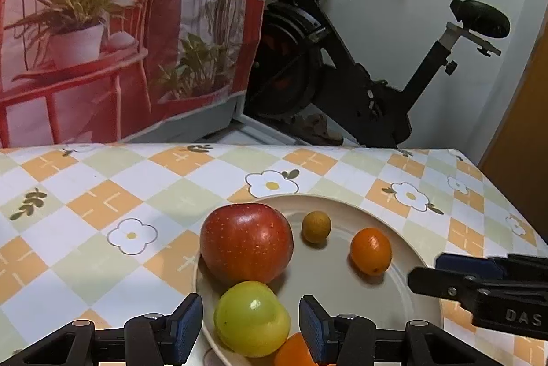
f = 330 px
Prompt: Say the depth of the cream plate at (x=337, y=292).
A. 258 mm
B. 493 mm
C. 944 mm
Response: A

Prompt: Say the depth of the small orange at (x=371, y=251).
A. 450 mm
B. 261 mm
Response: B

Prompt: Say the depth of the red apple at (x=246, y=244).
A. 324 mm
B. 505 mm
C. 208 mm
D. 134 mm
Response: C

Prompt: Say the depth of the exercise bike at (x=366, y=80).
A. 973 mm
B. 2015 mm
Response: A

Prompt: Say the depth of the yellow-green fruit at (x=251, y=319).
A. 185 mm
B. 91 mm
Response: A

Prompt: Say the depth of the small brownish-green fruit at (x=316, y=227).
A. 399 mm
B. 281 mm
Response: B

